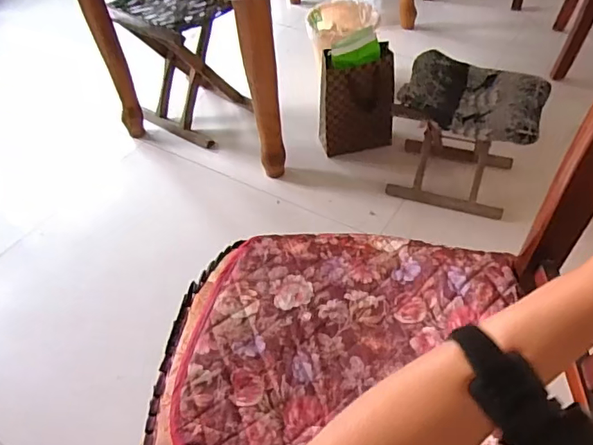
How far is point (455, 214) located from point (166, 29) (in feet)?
2.785

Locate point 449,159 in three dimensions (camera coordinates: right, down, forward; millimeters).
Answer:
(386, -160, 1252)

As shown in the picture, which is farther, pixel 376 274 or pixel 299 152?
pixel 299 152

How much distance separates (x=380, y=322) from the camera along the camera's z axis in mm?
606

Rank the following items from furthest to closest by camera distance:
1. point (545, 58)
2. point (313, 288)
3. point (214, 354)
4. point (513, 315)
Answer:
point (545, 58) > point (313, 288) > point (214, 354) > point (513, 315)

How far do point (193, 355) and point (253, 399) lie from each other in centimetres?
8.9

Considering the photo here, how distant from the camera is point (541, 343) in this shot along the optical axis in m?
0.276

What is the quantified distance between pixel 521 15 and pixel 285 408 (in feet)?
5.970

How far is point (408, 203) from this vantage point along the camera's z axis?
4.137 ft

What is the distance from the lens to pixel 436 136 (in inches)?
49.25

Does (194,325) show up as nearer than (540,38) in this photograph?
Yes

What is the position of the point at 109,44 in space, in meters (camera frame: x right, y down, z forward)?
(-0.477, -0.454, 1.318)

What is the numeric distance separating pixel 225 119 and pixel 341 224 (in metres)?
0.533

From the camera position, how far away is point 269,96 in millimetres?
1191

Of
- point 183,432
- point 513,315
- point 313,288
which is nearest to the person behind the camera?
point 513,315

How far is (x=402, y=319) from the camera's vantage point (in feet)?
1.983

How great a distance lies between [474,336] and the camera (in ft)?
0.972

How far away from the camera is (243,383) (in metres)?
0.561

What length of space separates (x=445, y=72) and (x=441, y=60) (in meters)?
0.047

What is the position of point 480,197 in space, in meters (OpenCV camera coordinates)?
(0.458, -0.063, 1.231)

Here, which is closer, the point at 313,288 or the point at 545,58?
the point at 313,288

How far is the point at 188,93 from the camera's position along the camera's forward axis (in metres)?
1.527

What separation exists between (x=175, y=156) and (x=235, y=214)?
0.985 ft
